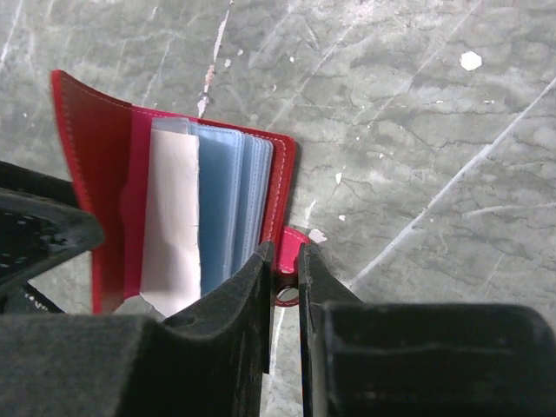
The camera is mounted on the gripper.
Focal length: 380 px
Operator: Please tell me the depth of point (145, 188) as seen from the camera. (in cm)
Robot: Around 18.4 cm.
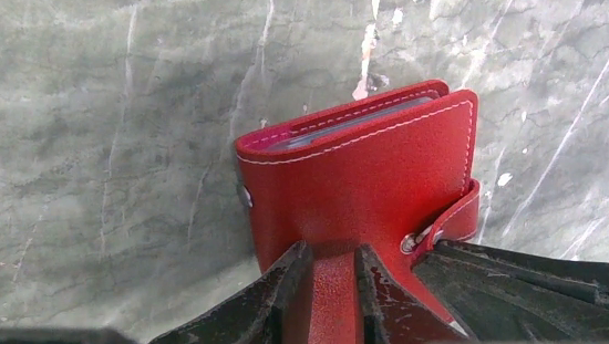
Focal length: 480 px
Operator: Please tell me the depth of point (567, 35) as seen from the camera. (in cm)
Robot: Around 18.5 cm.
